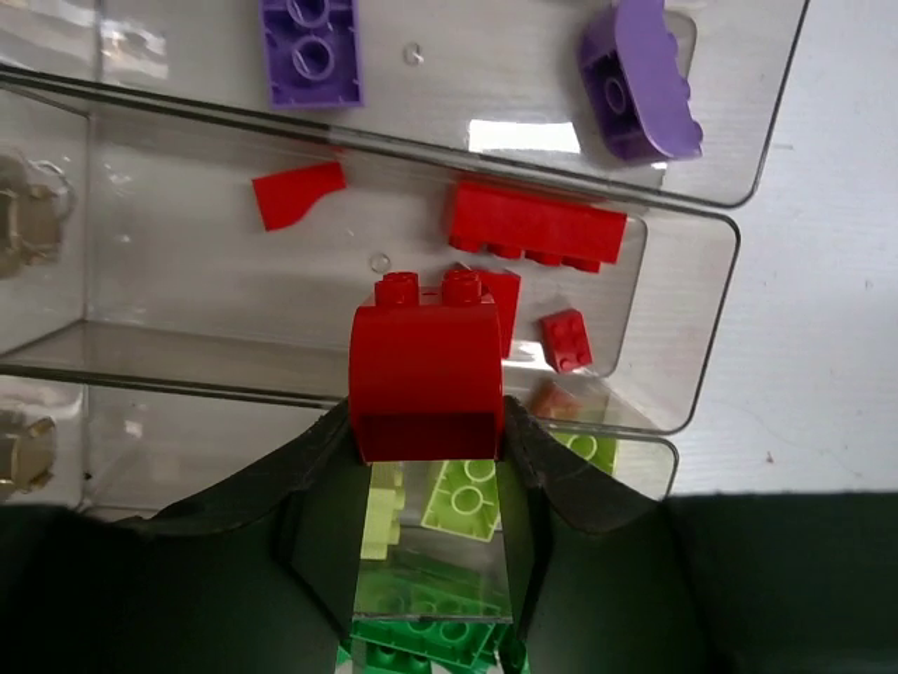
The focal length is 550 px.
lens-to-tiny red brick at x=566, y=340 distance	9 in.
